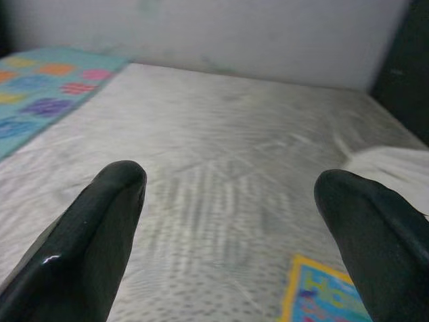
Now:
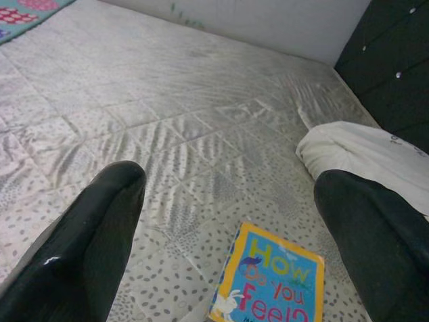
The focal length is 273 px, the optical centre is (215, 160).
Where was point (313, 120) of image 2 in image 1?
[353, 148]
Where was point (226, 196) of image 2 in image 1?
[274, 230]
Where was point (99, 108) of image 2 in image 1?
[151, 157]
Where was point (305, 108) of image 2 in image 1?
[344, 138]
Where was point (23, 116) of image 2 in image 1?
[90, 169]
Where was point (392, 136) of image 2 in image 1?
out of view
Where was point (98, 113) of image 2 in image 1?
[150, 161]
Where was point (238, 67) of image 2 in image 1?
[272, 106]
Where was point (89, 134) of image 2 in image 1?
hidden
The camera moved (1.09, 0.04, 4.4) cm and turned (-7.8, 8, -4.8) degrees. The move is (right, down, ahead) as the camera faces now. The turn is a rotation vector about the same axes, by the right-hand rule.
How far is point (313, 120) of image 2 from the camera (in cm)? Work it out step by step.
In image 1: (353, 148)
Lens distortion: small
With the camera's turn undone = (353, 148) rotated by (7.8, -8, 4.8) degrees = (311, 122)
Parallax in x = 311 - 313 = -2 px, too small to triangulate
Depth ~ 95.9 cm
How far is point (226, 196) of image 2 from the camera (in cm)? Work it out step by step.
In image 1: (274, 230)
Lens distortion: small
With the camera's turn undone = (274, 230) rotated by (7.8, -8, 4.8) degrees = (230, 193)
Parallax in x = 230 - 226 = 4 px, too small to triangulate
Depth ~ 58.1 cm
